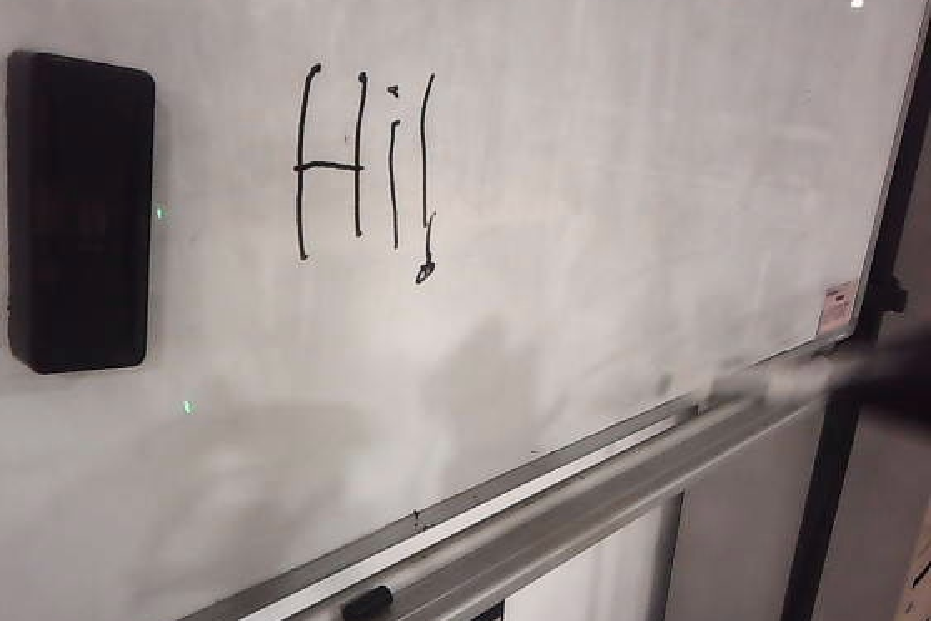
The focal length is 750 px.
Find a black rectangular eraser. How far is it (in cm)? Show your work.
Pixel: (79, 213)
Endpoints: (80, 59), (80, 372)
Apparent span = 372 - 59 = 313 px
Real span ≈ 12.5 cm
Depth = focal length · real span / apparent span = 750 · 12.5 / 313 = 30.0 cm
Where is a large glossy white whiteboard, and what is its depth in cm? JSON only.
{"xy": [565, 193], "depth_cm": 54.5}
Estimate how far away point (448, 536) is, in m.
0.571
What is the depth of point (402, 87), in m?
0.419
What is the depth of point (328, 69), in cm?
38.5
